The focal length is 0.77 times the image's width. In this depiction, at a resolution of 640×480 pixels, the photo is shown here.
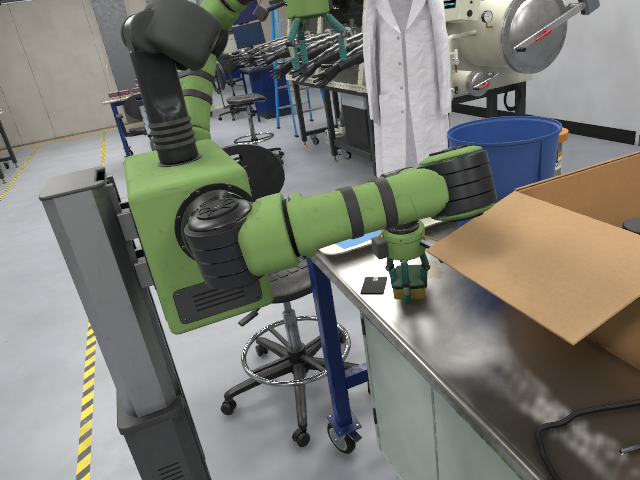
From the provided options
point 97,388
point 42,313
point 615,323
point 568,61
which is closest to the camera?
point 615,323

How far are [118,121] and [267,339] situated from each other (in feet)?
16.41

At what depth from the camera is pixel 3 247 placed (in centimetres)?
441.4

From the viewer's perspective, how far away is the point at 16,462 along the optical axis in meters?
2.01

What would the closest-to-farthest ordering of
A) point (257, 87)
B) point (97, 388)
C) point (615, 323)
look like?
point (615, 323), point (97, 388), point (257, 87)

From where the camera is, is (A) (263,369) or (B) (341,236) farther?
(A) (263,369)

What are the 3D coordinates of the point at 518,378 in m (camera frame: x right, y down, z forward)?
(0.310, 0.216, 0.778)

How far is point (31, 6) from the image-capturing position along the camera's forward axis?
29.477ft

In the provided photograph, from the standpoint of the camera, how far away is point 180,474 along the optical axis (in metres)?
0.90

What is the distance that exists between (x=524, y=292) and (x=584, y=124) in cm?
490.5

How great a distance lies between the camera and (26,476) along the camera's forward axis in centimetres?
193.2

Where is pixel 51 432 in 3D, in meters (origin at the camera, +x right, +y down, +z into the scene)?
(-1.151, 0.825, 2.139)

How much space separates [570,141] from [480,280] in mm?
4715

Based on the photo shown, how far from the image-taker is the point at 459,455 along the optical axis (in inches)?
42.51

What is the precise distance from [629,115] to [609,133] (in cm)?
25.7

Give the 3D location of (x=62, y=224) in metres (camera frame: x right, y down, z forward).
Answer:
(-0.360, -0.022, 0.698)

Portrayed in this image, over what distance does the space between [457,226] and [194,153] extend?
78.6 cm

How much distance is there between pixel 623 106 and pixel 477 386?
4.62 metres

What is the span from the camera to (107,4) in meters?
9.36

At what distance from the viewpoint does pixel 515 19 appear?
279.2 centimetres

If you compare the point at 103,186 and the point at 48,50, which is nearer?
the point at 103,186

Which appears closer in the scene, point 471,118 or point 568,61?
point 568,61

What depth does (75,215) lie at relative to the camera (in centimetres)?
70.0
